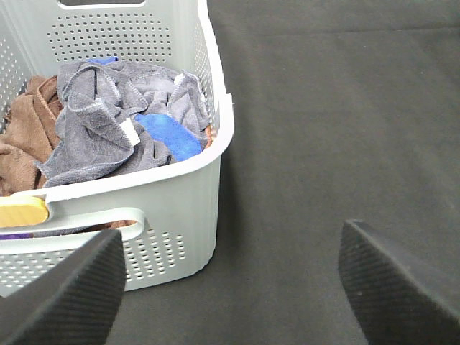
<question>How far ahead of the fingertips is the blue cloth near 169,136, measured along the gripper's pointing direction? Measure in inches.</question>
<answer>~11.8 inches</answer>
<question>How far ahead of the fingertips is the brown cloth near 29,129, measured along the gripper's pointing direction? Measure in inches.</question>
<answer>~11.6 inches</answer>
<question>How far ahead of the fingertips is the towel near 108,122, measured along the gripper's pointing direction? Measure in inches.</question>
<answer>~9.3 inches</answer>
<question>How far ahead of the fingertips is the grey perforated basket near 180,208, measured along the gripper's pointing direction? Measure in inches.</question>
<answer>~5.1 inches</answer>
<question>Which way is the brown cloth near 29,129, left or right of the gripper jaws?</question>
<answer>left</answer>
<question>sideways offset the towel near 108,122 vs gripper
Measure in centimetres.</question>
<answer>11.4 centimetres to the left</answer>
